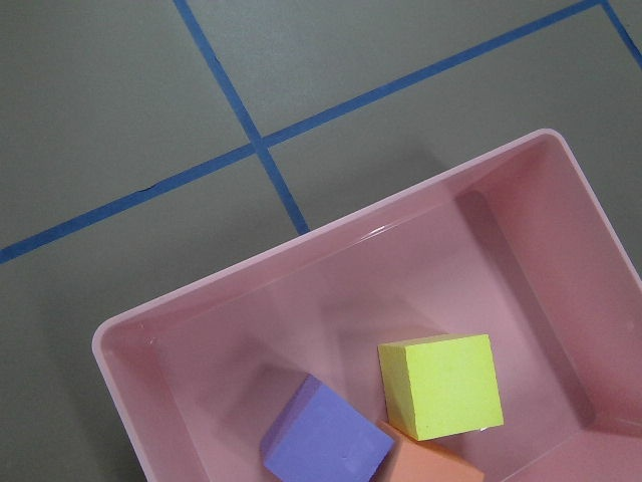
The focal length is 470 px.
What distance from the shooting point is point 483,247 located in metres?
0.40

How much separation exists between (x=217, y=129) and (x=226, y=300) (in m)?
0.14

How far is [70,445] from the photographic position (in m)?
0.33

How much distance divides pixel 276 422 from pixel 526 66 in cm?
39.1

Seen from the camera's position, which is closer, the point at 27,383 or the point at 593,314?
the point at 27,383

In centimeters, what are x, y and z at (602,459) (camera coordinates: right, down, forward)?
(21.0, 16.2, 34.5)

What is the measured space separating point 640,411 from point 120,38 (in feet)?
1.66

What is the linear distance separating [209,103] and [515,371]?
0.34m

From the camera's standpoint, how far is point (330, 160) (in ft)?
1.30

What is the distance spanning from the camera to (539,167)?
0.35 meters

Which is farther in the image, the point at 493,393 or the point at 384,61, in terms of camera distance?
the point at 384,61

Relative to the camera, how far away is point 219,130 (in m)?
0.39

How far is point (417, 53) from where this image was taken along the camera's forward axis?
0.43 m

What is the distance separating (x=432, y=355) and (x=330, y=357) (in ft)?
0.28

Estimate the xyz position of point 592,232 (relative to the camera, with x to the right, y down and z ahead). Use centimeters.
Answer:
(19.0, -0.7, 32.6)

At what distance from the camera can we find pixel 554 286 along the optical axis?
1.250 feet

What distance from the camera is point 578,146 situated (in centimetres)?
44.0

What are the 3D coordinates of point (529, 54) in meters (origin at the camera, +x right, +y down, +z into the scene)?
(0.201, -0.182, 0.448)

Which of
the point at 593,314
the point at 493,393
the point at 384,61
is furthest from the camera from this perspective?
the point at 384,61

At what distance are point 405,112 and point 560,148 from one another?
13.9 centimetres

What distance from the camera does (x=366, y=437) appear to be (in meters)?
0.30

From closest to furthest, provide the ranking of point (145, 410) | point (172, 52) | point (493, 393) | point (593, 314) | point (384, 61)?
point (145, 410)
point (493, 393)
point (593, 314)
point (172, 52)
point (384, 61)

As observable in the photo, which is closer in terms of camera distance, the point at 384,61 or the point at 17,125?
the point at 17,125
